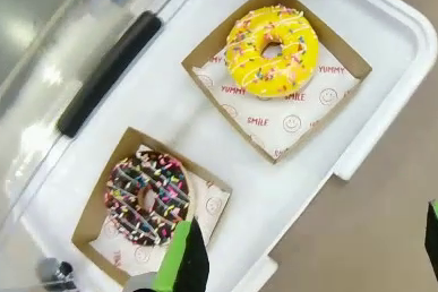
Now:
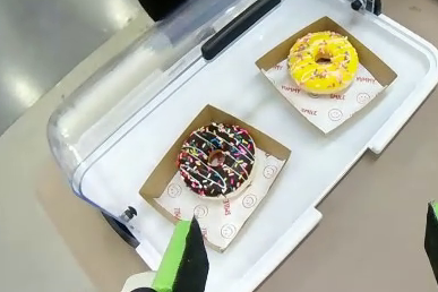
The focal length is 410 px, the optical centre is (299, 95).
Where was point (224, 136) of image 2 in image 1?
[150, 173]
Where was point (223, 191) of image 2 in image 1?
[157, 242]
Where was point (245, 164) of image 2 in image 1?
[177, 210]
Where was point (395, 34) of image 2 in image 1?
[371, 0]
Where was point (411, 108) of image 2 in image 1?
[391, 114]
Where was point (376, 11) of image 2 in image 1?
out of view
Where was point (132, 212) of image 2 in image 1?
[67, 267]
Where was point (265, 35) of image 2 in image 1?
[199, 12]
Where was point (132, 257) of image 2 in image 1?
out of view
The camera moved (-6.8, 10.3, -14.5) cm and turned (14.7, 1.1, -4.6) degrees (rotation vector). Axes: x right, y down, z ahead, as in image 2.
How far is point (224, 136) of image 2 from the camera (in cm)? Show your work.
Same point in image 1: (150, 173)
Lens distortion: too large to triangulate
Estimated depth ≈ 47.6 cm
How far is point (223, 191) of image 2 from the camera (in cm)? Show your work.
Same point in image 1: (157, 242)
Lens distortion: too large to triangulate
Estimated depth ≈ 44.6 cm
